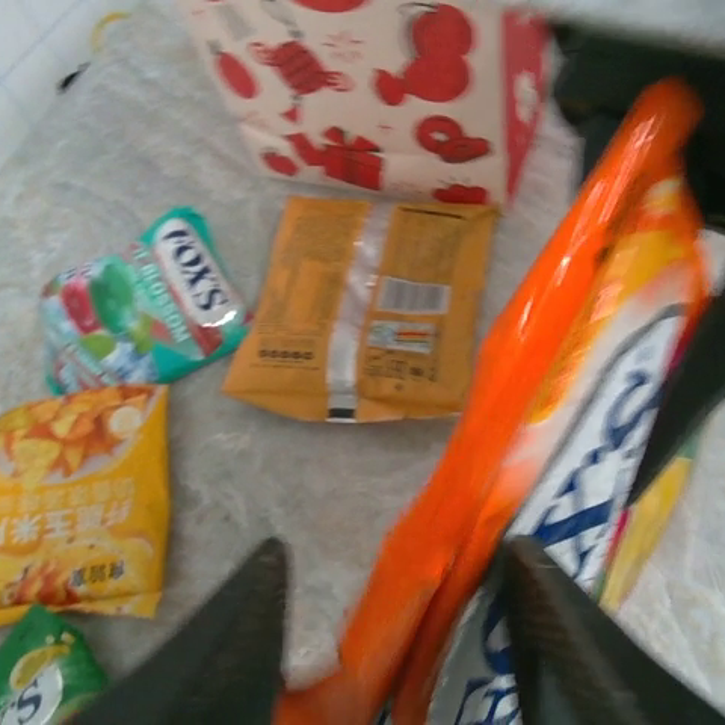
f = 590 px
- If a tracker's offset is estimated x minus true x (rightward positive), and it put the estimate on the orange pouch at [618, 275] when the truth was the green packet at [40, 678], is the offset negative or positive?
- Positive
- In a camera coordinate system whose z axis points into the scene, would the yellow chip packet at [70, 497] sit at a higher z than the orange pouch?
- Yes
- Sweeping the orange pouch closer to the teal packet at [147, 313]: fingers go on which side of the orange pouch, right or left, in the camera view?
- Right
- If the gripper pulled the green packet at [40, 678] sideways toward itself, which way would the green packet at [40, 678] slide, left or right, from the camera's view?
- Right
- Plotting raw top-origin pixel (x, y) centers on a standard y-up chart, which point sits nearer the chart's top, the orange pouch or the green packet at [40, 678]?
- The green packet
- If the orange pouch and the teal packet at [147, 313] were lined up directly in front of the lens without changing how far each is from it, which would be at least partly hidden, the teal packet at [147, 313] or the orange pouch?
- The teal packet
